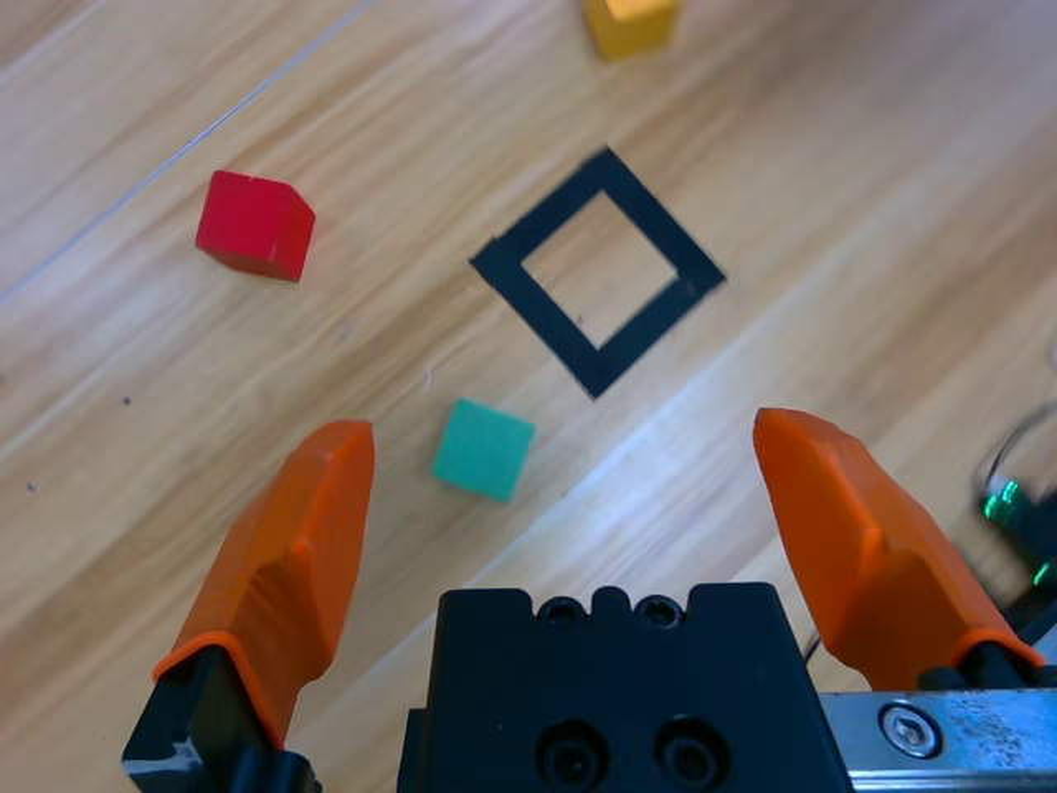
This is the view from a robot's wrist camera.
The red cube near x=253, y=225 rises 0.041 m from the table.
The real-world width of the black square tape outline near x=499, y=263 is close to 0.099 m.
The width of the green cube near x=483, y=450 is 0.039 m.
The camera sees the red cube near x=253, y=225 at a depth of 0.316 m.
